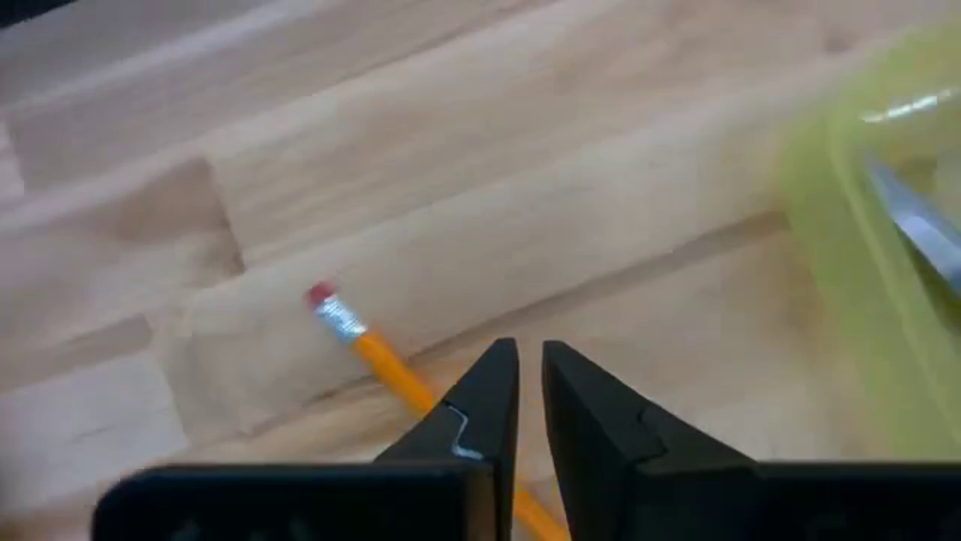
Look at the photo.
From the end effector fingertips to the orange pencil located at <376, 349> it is 55 millimeters.
